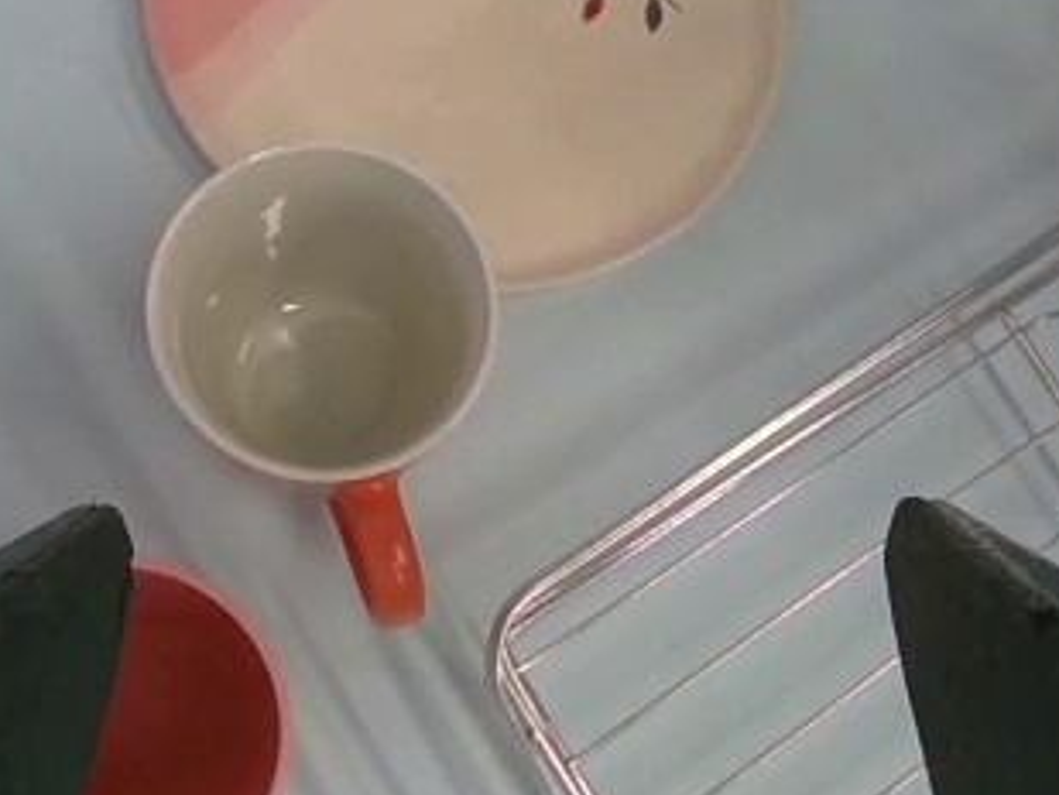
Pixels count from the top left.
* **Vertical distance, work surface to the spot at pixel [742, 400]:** 0 millimeters
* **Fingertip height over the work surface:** 259 millimeters
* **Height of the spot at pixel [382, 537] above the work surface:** 87 millimeters
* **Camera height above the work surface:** 407 millimeters
